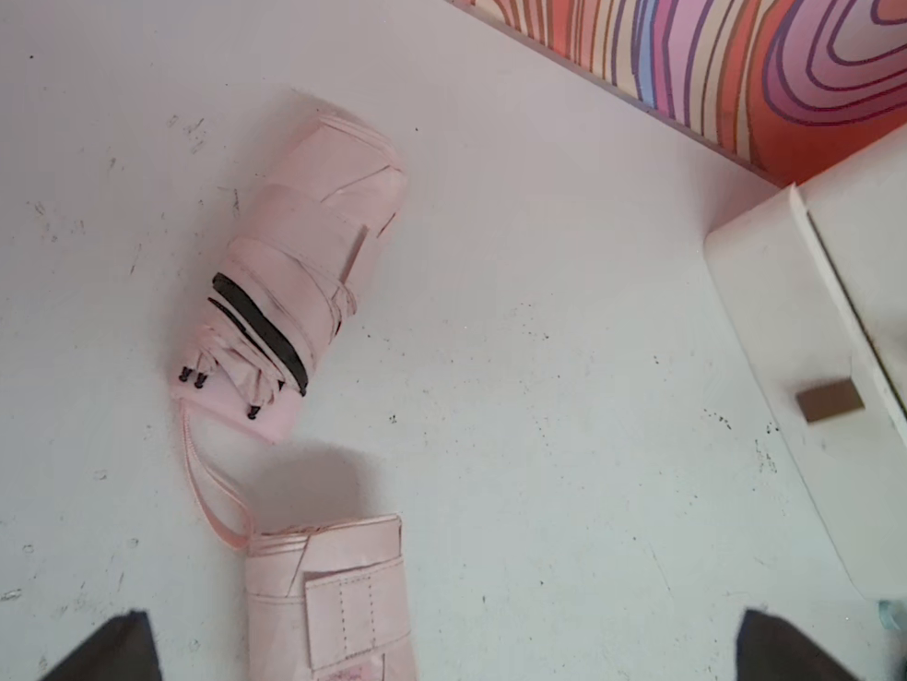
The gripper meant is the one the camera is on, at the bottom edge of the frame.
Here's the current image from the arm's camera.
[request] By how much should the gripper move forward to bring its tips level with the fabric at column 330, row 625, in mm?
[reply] 94 mm
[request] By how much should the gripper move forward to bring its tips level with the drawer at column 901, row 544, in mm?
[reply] 231 mm
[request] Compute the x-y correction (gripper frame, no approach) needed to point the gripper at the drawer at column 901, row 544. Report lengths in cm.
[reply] right 30.0 cm, then down 22.6 cm
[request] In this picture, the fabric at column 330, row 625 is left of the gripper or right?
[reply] left
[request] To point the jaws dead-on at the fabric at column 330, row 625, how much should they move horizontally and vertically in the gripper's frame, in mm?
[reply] left 42 mm, then down 118 mm
